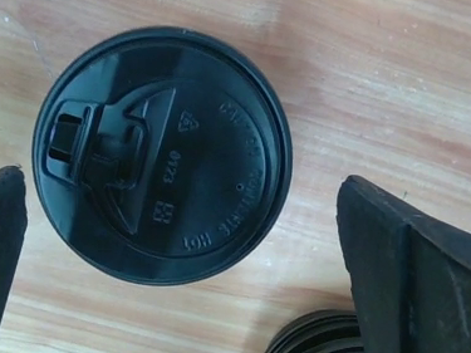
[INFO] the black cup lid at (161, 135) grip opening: 3.3 inches.
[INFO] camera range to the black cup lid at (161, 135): 6.9 inches.
